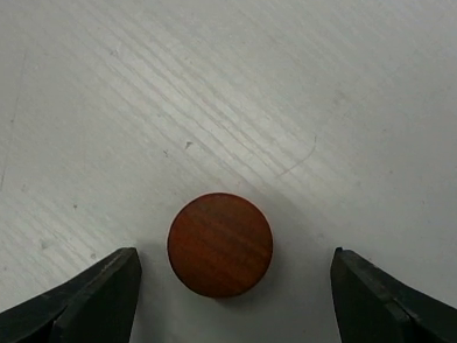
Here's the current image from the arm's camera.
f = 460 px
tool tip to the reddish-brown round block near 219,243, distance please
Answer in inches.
0.7 inches
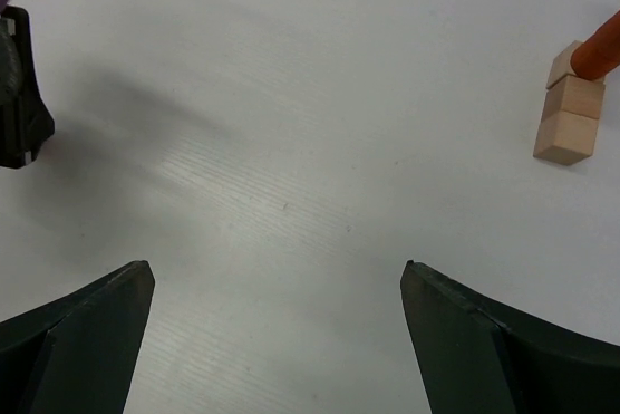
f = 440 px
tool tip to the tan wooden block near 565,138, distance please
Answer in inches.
11.5 inches
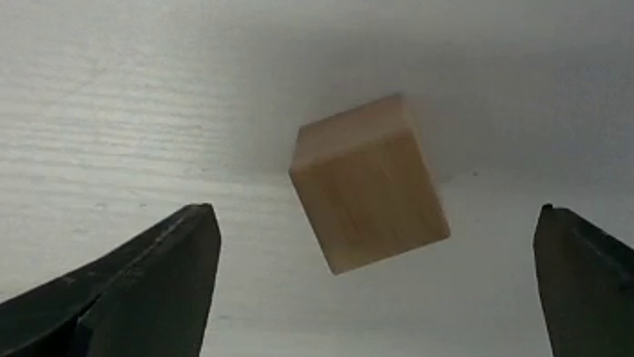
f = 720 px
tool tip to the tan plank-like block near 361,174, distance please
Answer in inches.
0.5 inches
